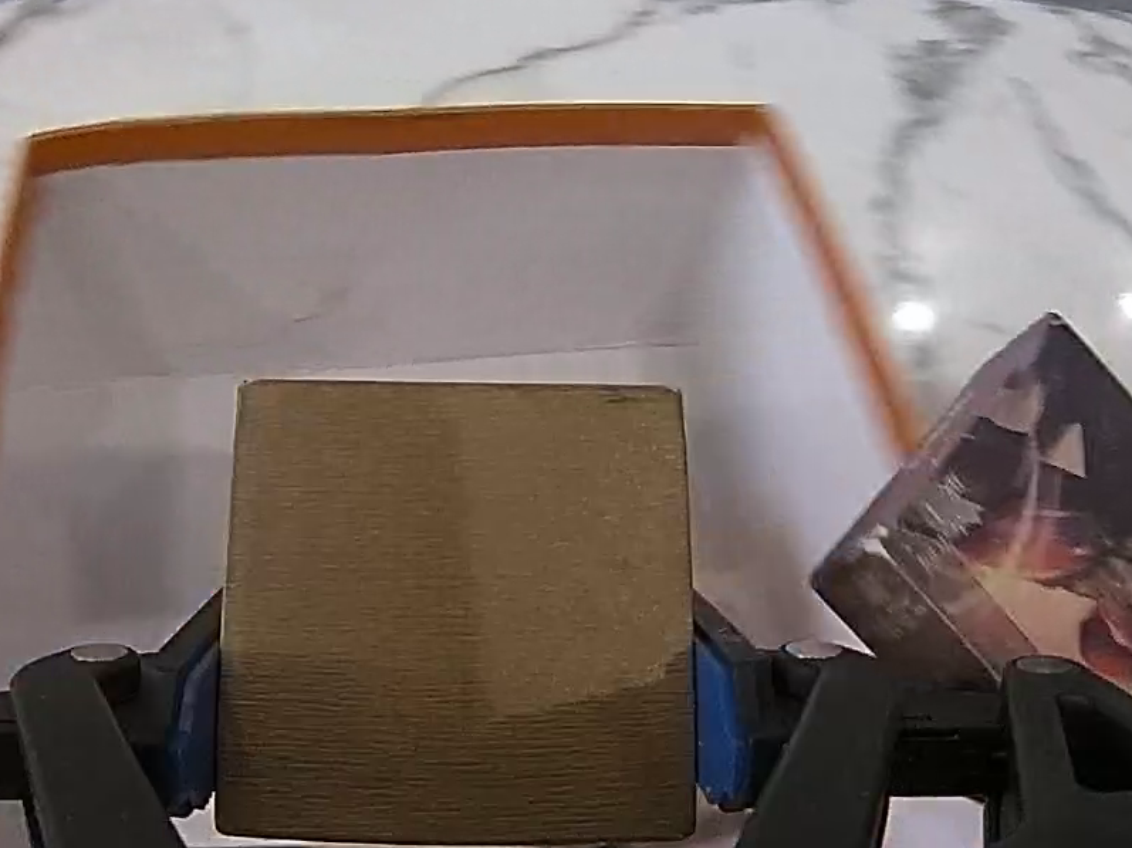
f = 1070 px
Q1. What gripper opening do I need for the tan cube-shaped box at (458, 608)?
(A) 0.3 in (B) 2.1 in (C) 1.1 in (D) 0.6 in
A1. (B)

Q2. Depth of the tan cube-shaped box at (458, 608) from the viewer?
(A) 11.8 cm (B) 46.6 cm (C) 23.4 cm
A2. (A)

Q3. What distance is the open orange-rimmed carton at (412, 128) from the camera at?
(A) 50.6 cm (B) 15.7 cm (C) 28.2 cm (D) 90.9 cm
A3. (C)

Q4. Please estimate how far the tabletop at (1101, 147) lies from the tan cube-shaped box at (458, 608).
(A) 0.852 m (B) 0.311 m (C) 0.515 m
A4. (C)

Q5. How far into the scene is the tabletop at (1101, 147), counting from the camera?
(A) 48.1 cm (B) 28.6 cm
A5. (A)

